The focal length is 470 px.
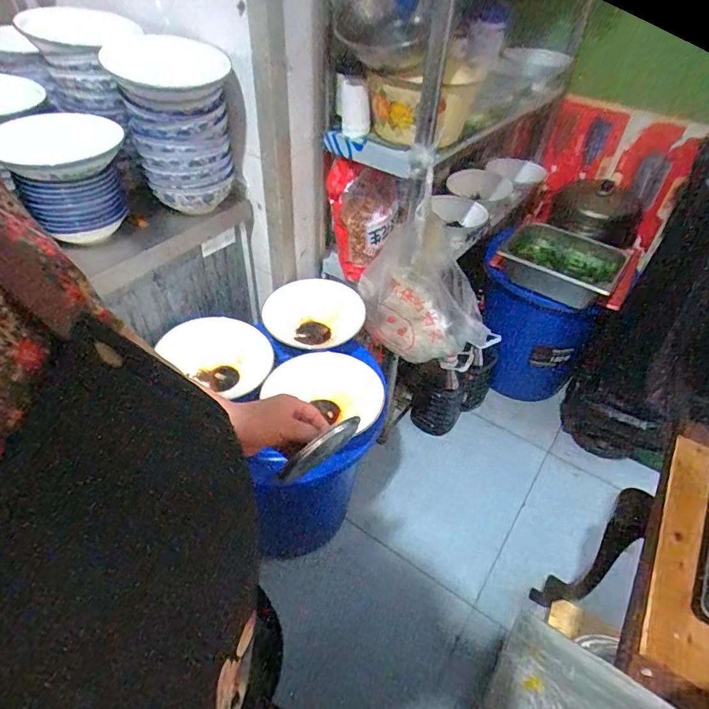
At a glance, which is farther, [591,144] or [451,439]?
[451,439]

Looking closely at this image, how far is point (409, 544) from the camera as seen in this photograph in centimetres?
129.7

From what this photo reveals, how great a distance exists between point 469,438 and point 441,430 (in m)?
0.108

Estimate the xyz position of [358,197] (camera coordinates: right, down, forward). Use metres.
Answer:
(0.008, -0.356, 1.070)

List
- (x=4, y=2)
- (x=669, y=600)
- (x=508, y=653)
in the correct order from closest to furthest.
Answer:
(x=508, y=653) → (x=669, y=600) → (x=4, y=2)

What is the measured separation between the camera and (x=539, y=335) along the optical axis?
1.411m

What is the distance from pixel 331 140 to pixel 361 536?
1.013 metres

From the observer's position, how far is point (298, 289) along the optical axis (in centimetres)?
119.6

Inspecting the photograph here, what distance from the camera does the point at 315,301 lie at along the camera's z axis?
1180mm

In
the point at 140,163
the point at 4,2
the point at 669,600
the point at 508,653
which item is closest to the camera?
the point at 508,653

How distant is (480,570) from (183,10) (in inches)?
57.77

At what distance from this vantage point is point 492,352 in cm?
152.5

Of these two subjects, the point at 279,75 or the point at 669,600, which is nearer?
the point at 669,600

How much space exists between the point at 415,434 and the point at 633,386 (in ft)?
2.131

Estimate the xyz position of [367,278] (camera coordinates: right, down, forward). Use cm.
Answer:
(3.0, -17.7, 109.8)

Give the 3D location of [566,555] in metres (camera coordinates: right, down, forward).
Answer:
(0.554, 0.524, 1.237)

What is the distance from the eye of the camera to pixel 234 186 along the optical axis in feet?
3.527

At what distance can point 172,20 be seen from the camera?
3.294 ft

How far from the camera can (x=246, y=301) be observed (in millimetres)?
1181

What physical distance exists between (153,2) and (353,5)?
16.92 inches

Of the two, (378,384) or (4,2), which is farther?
(4,2)

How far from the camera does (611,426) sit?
53.57 inches

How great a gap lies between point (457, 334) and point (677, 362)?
0.671m
